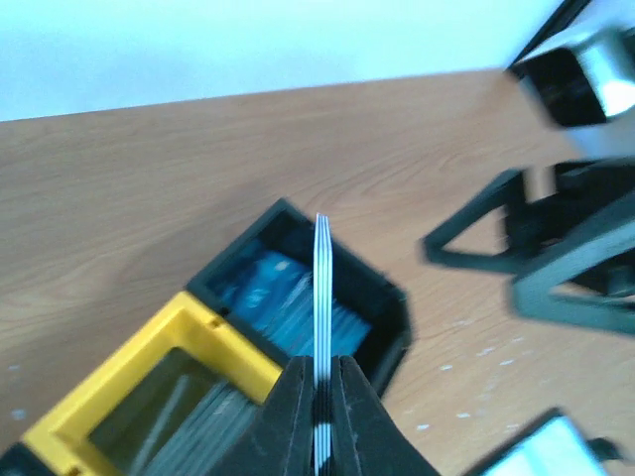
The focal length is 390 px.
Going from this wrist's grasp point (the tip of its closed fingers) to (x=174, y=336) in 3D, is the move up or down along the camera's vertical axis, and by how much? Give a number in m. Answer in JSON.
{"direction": "down", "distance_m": 0.040}

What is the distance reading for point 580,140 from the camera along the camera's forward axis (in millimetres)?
740

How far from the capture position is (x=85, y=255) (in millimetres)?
344

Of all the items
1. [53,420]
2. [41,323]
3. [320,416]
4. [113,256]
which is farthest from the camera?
[113,256]

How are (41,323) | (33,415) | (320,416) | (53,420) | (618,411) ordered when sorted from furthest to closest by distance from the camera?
(618,411), (41,323), (33,415), (53,420), (320,416)

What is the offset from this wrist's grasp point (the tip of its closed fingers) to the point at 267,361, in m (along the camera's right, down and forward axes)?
(-0.034, 0.050, 0.175)

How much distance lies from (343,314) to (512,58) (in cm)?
72.9

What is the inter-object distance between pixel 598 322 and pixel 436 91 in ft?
2.01

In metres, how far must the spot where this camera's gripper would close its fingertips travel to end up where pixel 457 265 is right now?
0.15

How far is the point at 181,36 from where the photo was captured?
40.7cm

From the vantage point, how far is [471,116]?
661mm

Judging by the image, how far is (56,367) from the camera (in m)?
0.29

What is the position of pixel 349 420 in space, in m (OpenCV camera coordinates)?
(0.006, 0.030, 0.063)

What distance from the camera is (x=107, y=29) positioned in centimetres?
36.6

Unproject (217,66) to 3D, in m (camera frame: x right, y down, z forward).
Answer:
(-0.116, -0.207, 0.463)

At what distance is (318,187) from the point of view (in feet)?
1.55

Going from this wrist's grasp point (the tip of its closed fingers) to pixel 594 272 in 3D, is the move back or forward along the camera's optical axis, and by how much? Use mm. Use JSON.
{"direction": "forward", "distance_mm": 90}

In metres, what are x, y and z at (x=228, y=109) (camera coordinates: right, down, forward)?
(-0.109, -0.165, 0.493)

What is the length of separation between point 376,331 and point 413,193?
222mm

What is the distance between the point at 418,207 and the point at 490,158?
0.20 meters

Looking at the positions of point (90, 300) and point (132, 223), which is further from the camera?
point (132, 223)

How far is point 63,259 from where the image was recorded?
13.27 inches

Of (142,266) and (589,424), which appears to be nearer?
(142,266)

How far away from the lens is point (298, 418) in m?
0.07

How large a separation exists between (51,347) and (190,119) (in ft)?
0.94

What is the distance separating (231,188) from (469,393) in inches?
13.00
